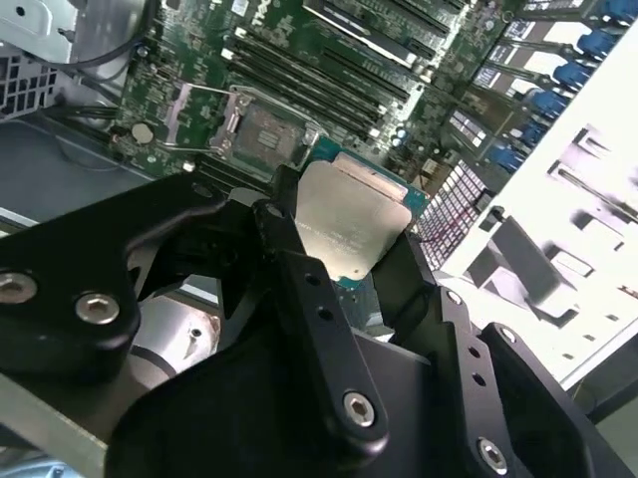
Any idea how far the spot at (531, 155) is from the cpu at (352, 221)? 15.6 centimeters.
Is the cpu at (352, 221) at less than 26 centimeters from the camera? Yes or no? Yes.
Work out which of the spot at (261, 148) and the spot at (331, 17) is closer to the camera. The spot at (331, 17).
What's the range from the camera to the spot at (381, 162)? 40.2 centimeters.
